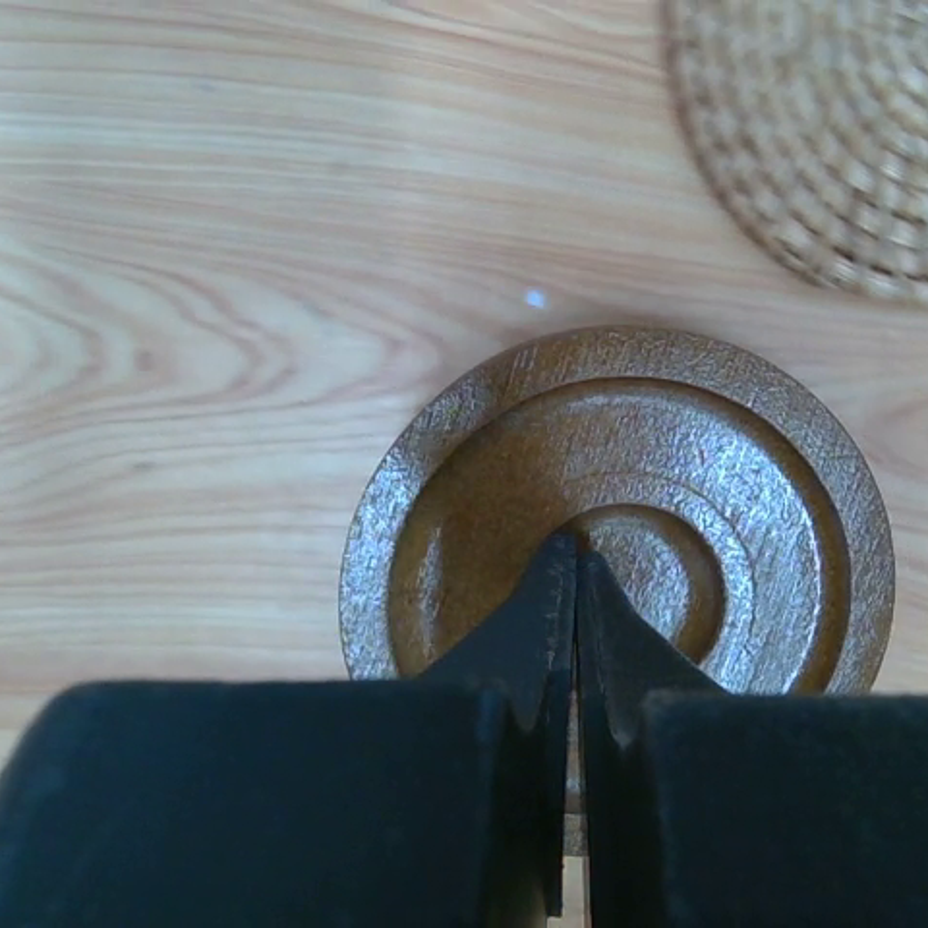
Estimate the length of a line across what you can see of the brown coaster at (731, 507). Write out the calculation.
Physical size ≈ 9.6 cm
Edge pixels: (363, 497), (885, 517)
Size in the image = √((885 − 363)² + (517 − 497)²) = 522 px
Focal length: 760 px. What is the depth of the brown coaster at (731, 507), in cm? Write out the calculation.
Distance from the camera = focal length × physical size / size in the image = 760 × 9.6 / 522 = 14.0 cm
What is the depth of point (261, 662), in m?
0.155
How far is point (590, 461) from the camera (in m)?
0.141
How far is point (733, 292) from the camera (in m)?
0.148
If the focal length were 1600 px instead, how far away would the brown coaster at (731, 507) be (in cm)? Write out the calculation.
Distance from the camera = focal length × physical size / size in the image = 1600 × 9.6 / 522 = 29.4 cm
